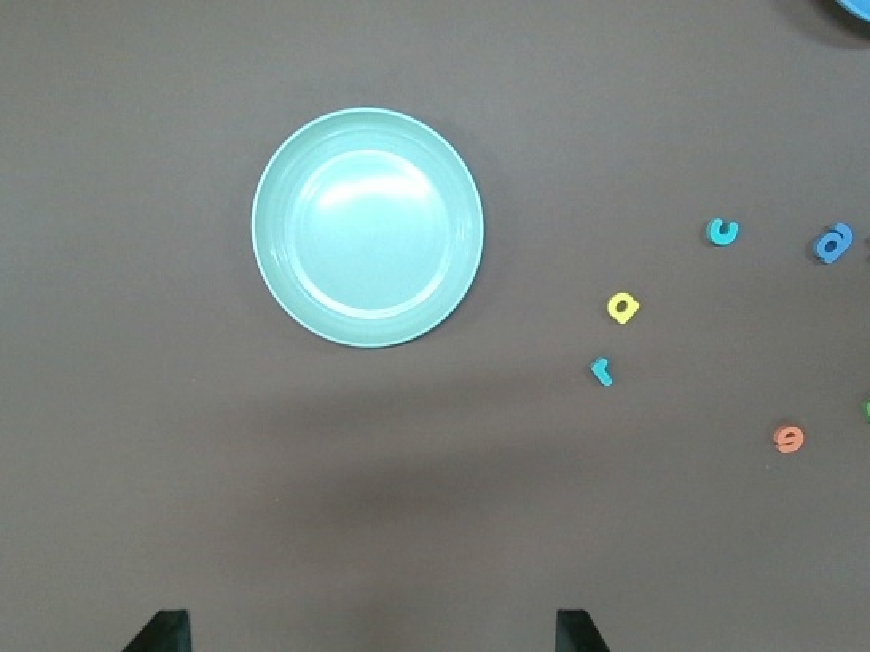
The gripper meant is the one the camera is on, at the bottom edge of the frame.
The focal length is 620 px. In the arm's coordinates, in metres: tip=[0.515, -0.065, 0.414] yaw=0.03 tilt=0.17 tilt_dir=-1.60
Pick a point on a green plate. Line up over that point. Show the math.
Green plate: at (367, 227)
Where the gripper would land: (407, 341)
Error right in the image ≈ -0.034 m
Error up in the image ≈ 0.102 m
Image right, in the arm's axes = (cos(yaw), sin(yaw)) = (cos(0.03), sin(0.03)) = (1.000, 0.030)
Image up, in the arm's axes = (-sin(yaw), cos(yaw)) = (-0.030, 1.000)
Move = error right * image right + error up * image up = -0.034 * (1.000, 0.030) + 0.102 * (-0.030, 1.000) = (-0.037, 0.101) m
Target = tip + move = (0.515, -0.065) + (-0.037, 0.101) = (0.478, 0.036) m
Length of the move = sqrt((-0.037)^2 + 0.101^2) = 0.108 m
Already lined up (within 0.02 m)? 0.108 >= 0.02, so no
